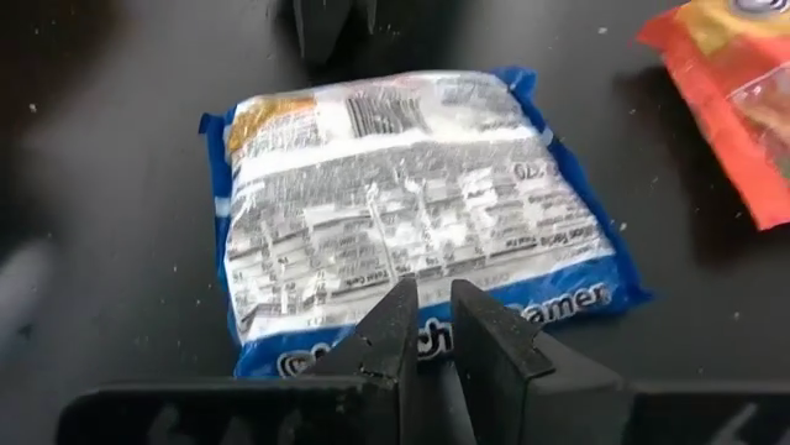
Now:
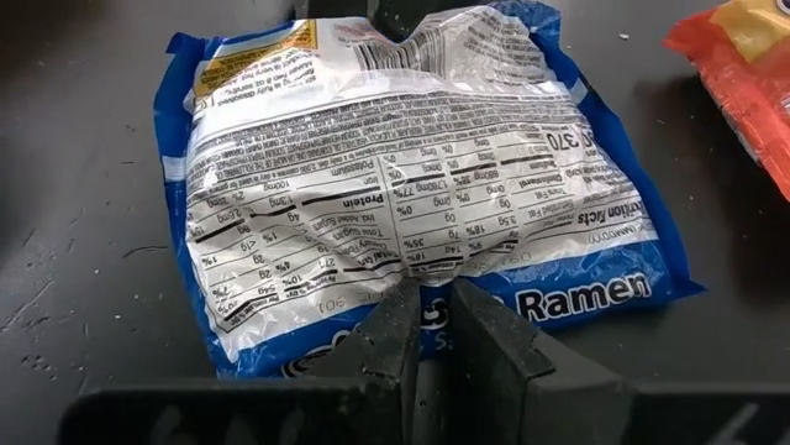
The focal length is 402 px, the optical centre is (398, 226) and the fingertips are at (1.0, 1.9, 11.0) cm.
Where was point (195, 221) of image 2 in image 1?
[232, 244]
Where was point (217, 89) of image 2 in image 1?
[245, 144]
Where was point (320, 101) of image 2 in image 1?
[327, 153]
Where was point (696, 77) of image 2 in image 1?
[664, 68]
